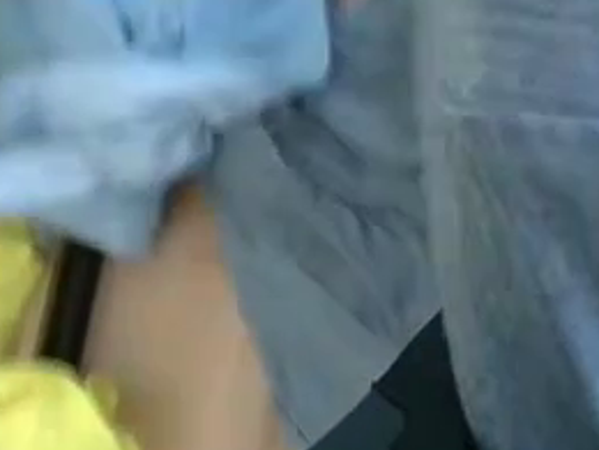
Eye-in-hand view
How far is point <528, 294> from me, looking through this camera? 7.2 centimeters
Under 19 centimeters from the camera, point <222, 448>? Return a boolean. false
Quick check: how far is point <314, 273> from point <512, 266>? 38.8 centimeters
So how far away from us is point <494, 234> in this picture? 7.4 centimeters
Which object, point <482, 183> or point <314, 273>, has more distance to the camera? point <314, 273>
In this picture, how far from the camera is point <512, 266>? 7.3 centimeters
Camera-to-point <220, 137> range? 48.1 centimeters
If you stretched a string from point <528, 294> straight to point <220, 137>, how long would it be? 41.9 centimeters
